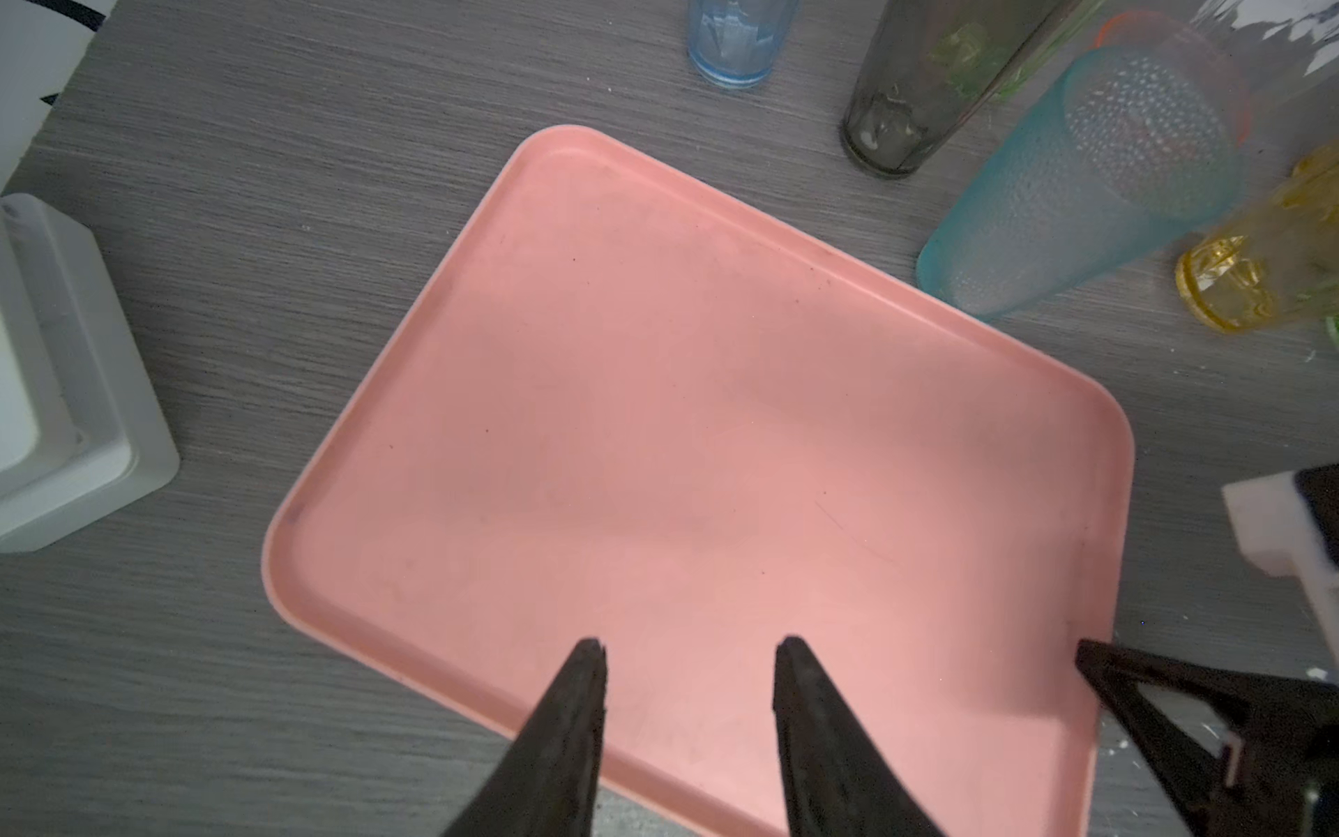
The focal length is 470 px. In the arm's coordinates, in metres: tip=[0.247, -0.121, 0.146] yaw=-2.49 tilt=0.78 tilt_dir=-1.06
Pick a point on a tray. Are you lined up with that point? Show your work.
Tray: at (671, 440)
Going straight down, the gripper lands at: (643, 608)
Error right in the image ≈ 0.013 m
Error up in the image ≈ 0.075 m
Image right, in the arm's axes = (cos(yaw), sin(yaw)) = (cos(-2.49), sin(-2.49)) = (-0.795, -0.606)
Image up, in the arm's axes = (-sin(yaw), cos(yaw)) = (0.606, -0.795)
Move = error right · image right + error up · image up = 0.013 · (-0.795, -0.606) + 0.075 · (0.606, -0.795) = (0.035, -0.068) m
New position = tip + move = (0.247, -0.121) + (0.035, -0.068) = (0.282, -0.189) m
Length of the move = √(0.035² + (-0.068)²) = 0.076 m
Lined up (within 0.02 m)? 0.076 ≥ 0.02, so no
